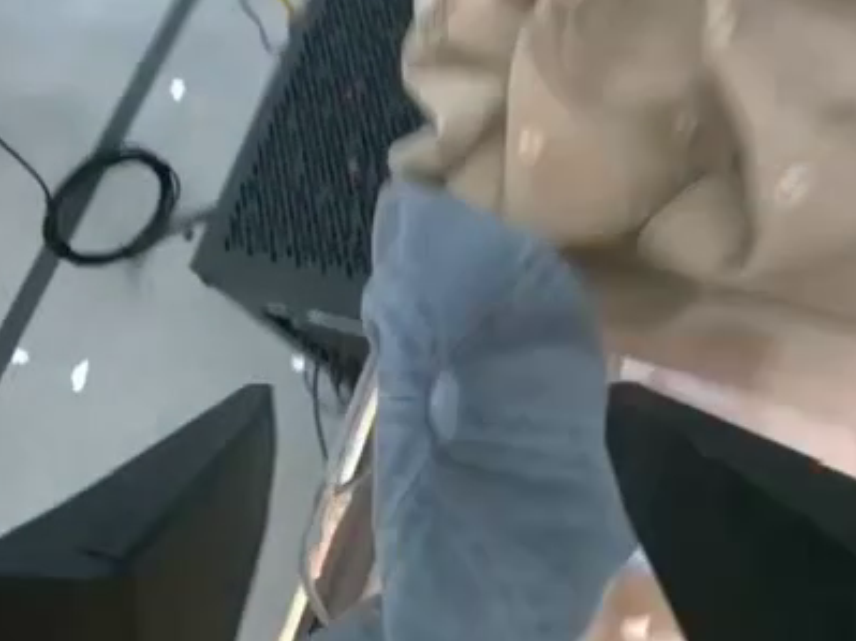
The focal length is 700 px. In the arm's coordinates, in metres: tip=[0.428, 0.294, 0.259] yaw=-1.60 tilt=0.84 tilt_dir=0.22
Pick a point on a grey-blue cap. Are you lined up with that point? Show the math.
Grey-blue cap: pixel (488, 453)
Spot straight below the gripper: (479, 470)
Gap right in the image ≈ 0.002 m
Gap up in the image ≈ 0.004 m
Image right, in the arm's axes = (cos(yaw), sin(yaw)) = (cos(-1.60), sin(-1.60)) = (-0.029, -1.000)
Image up, in the arm's axes = (-sin(yaw), cos(yaw)) = (1.000, -0.029)
Move = gap right · image right + gap up · image up = 0.002 · (-0.029, -1.000) + 0.004 · (1.000, -0.029) = (0.004, -0.002) m
Target = tip + move = (0.428, 0.294) + (0.004, -0.002) = (0.432, 0.292) m
Distance to move = √(0.004² + (-0.002)²) = 0.004 m
Lined up (within 0.02 m)? 0.004 < 0.02, so yes
